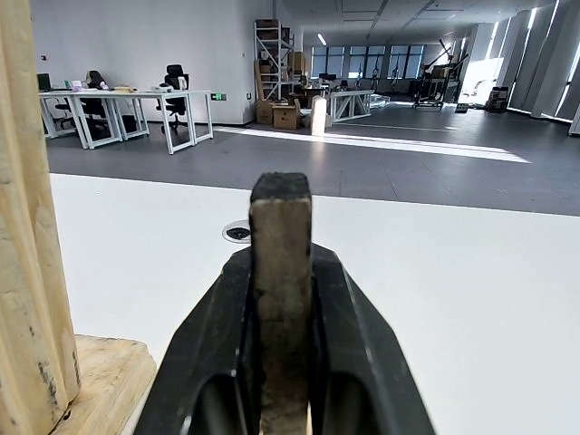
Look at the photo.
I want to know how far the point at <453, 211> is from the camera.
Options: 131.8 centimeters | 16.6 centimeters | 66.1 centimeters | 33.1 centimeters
33.1 centimeters
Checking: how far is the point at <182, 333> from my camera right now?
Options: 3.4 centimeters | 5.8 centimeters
5.8 centimeters
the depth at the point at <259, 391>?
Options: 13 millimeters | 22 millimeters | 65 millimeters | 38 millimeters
65 millimeters
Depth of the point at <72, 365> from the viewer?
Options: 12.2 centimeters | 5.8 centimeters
12.2 centimeters
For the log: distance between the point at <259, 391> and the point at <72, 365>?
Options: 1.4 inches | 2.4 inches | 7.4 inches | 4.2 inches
4.2 inches
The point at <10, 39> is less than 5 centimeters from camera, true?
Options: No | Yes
No
